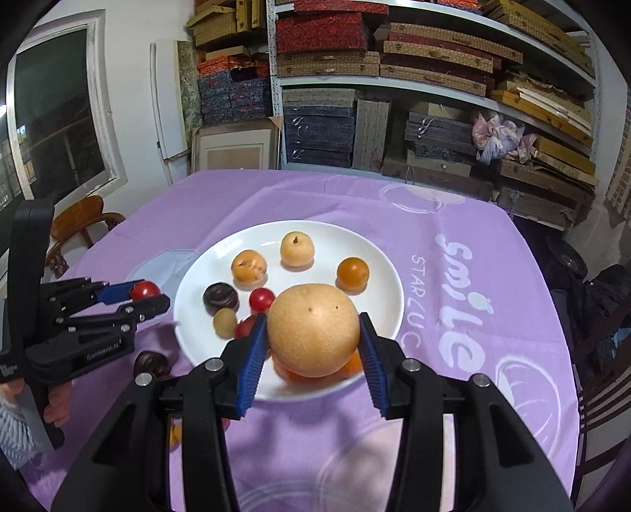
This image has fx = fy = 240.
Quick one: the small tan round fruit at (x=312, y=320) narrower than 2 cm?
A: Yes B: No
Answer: B
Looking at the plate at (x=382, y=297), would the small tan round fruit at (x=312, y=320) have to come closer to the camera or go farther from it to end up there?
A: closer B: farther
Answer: B
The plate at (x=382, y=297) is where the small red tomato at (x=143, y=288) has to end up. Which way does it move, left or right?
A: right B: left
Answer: A
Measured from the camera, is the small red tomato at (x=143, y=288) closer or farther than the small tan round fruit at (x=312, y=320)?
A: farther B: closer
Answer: A
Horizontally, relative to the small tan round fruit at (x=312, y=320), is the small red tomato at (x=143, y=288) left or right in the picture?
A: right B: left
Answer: B
